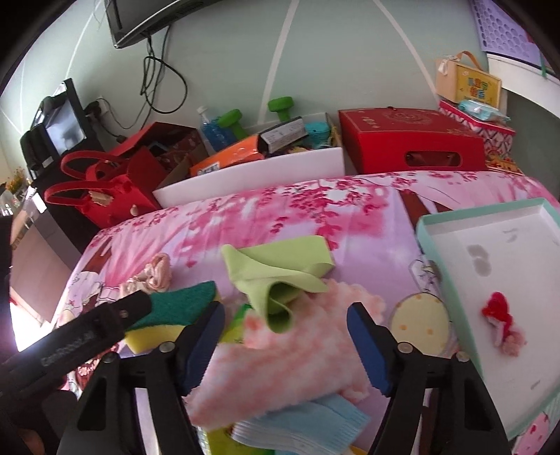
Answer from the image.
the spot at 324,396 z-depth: 10.2 cm
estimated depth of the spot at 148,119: 55.1 cm
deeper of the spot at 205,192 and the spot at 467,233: the spot at 205,192
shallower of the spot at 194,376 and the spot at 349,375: the spot at 194,376
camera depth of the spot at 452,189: 24.2 cm
